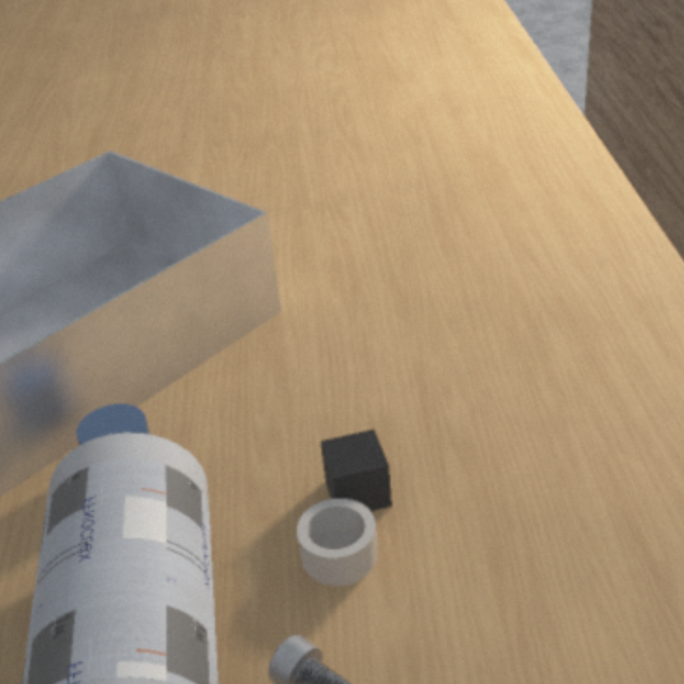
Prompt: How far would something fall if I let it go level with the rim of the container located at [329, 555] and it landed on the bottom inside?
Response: About 1.5 cm

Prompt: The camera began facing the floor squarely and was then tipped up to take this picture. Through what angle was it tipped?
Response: About 54 deg

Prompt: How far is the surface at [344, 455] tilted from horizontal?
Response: About 0 deg

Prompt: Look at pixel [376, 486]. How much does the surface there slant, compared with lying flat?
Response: About 90 deg

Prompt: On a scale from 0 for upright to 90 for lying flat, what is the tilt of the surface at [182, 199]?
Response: About 0 deg

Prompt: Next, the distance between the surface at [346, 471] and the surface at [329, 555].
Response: About 4.0 cm

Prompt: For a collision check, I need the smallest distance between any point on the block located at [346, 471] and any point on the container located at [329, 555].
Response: About 0.4 cm

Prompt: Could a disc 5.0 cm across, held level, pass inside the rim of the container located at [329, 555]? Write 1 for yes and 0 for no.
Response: 0

